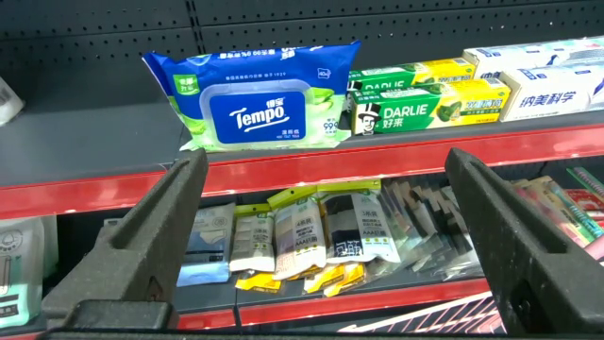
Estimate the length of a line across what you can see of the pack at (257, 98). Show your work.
Physical size ~ 18.8 cm
Endpoints: (171, 103), (345, 94)
Apparent size = sqrt((345 - 171)**2 + (103 - 94)**2) = 174 px
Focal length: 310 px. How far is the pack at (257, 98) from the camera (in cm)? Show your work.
Depth = focal length * physical size / apparent size = 310 * 18.8 / 174 = 33.5 cm
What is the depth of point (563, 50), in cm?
42.0
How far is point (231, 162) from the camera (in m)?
0.37
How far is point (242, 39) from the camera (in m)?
0.56
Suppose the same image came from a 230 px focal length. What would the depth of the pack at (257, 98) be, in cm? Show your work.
Depth = focal length * physical size / apparent size = 230 * 18.8 / 174 = 24.9 cm
